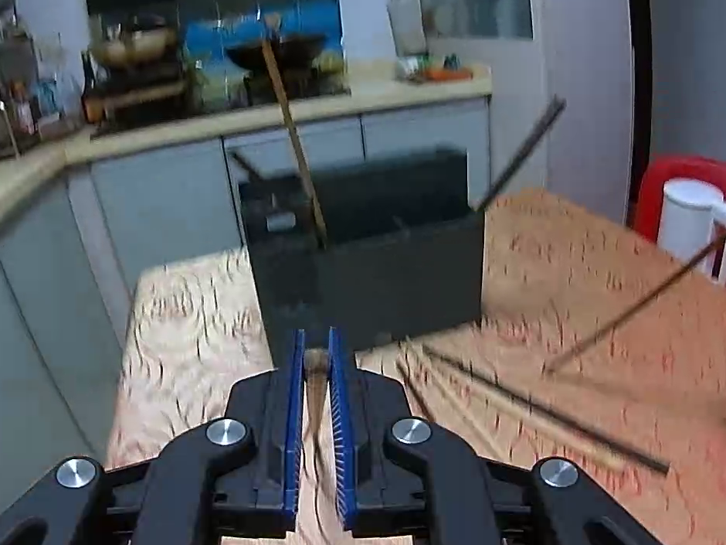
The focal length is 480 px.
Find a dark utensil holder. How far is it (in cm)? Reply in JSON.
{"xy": [398, 270], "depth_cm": 40.6}
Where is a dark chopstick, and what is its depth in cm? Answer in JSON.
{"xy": [531, 403], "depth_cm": 33.4}
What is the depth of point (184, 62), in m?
1.62
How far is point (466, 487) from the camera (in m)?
0.06
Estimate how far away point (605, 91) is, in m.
1.01
